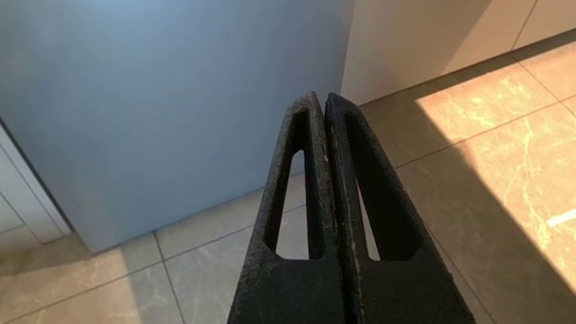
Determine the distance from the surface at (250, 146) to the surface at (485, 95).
Looks like 78.4 centimeters.

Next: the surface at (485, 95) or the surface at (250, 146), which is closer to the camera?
Going with the surface at (250, 146).

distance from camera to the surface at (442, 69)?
That's 135.0 centimeters.

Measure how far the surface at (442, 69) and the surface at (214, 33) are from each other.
Approximately 78.7 centimeters.

